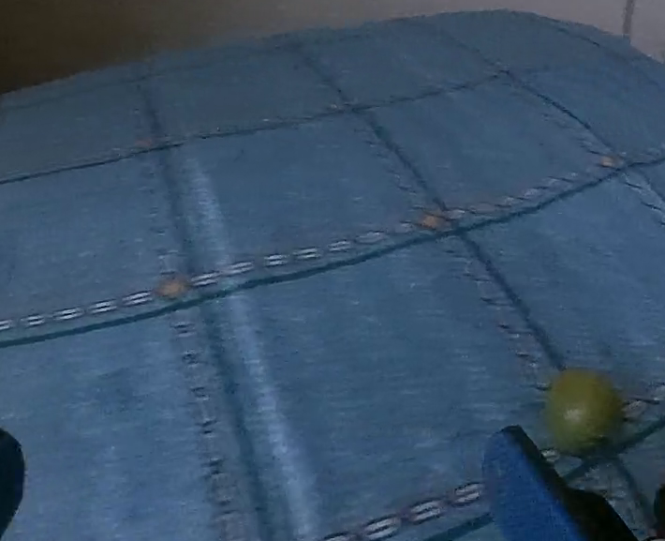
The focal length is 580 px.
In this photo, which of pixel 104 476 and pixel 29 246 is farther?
pixel 29 246

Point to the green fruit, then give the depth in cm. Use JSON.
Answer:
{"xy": [581, 407], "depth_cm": 18.2}

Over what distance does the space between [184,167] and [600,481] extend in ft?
0.85

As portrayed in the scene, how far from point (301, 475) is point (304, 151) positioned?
0.20 metres

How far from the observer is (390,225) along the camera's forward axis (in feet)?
0.91

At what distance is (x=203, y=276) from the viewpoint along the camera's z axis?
0.822 feet

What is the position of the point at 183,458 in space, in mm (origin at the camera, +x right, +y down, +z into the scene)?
(-50, 65, 186)

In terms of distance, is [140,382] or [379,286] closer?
[140,382]

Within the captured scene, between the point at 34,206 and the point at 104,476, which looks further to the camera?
the point at 34,206

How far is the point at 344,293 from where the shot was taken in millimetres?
246

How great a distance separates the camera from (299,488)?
0.18 m

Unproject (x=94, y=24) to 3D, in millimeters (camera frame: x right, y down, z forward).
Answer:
(-447, -479, 972)

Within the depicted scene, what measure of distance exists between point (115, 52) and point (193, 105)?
79.2 centimetres

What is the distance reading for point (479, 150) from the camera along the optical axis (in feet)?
1.07

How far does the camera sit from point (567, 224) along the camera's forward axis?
27.9 centimetres

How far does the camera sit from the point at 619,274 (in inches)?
9.96

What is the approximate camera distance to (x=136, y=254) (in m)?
0.26

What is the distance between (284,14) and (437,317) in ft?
3.33
